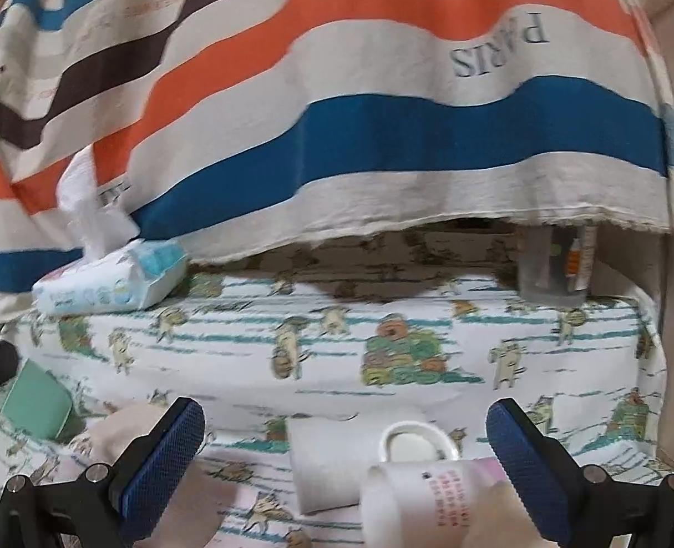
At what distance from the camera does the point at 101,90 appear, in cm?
The depth is 33.0 cm.
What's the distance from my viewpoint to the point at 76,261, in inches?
Depth: 15.3 in.
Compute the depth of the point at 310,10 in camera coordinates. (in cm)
Somewhere near 23.8 cm.
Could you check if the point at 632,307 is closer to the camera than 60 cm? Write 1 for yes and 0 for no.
1
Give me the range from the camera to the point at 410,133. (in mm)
Looks like 253 mm.
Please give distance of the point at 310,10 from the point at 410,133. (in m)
I'd say 0.150 m.
